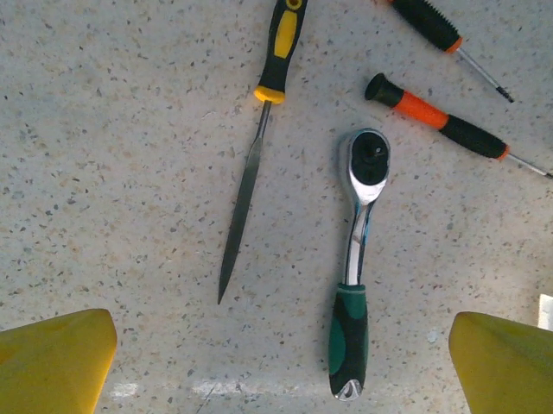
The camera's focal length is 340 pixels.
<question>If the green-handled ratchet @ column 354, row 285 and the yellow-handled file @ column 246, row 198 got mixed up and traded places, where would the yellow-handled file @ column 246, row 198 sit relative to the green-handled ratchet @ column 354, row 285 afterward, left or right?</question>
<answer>Right.</answer>
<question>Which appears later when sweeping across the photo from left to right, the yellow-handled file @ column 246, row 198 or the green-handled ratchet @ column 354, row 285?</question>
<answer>The green-handled ratchet.</answer>
